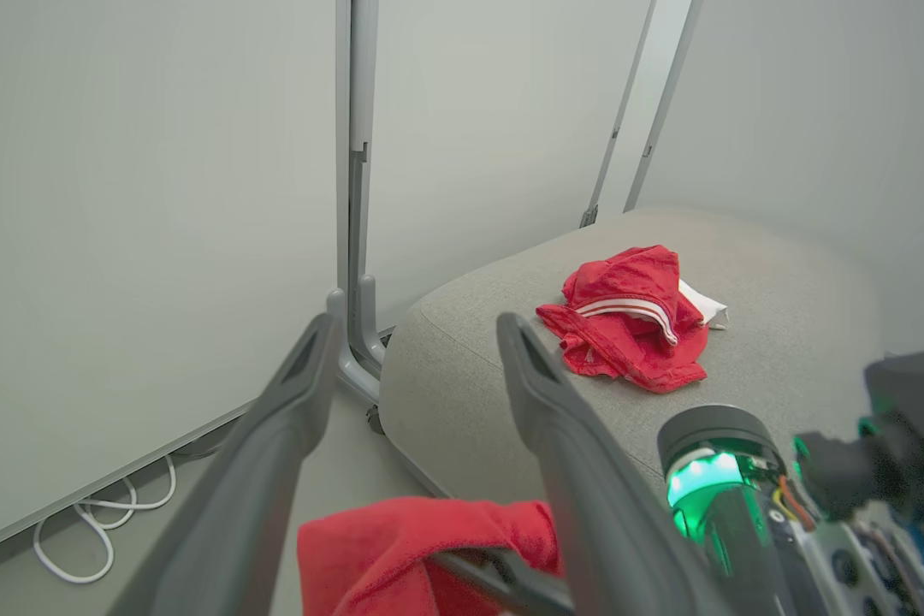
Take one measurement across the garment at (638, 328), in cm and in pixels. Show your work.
True span ~ 17.1 cm
Opposite edges: (581, 267), (690, 382)
Apparent span = sqrt((690 - 581)**2 + (382 - 267)**2) = 158 px
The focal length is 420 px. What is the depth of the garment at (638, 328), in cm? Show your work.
Distance = focal length * true span / apparent span = 420 * 17.1 / 158 = 45.5 cm
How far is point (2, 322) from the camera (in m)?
0.429
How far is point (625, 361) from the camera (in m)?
0.420
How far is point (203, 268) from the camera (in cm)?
57.4
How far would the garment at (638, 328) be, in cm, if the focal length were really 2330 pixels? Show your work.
Distance = focal length * true span / apparent span = 2330 * 17.1 / 158 = 252.2 cm
